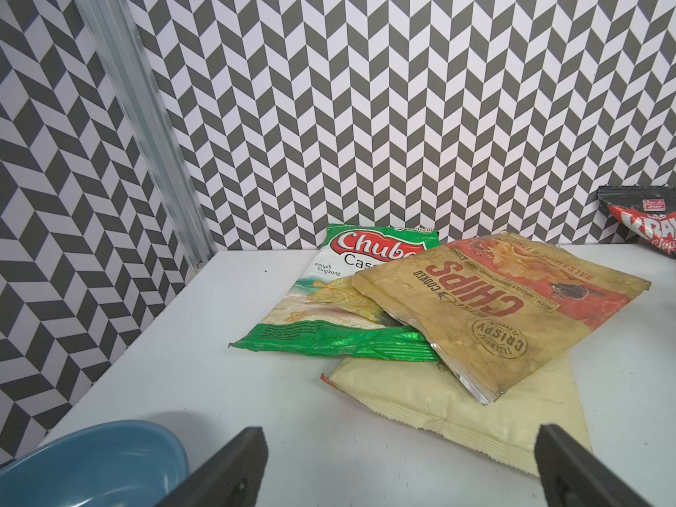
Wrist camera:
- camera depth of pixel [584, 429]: 17.7 cm
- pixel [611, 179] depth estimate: 41.0 cm
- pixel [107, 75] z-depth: 40.3 cm
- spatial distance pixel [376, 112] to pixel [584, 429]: 40.6 cm
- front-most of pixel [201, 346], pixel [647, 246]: Pixel [201, 346]
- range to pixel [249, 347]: 30.5 cm
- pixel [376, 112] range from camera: 41.2 cm
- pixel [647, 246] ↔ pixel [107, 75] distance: 82.1 cm
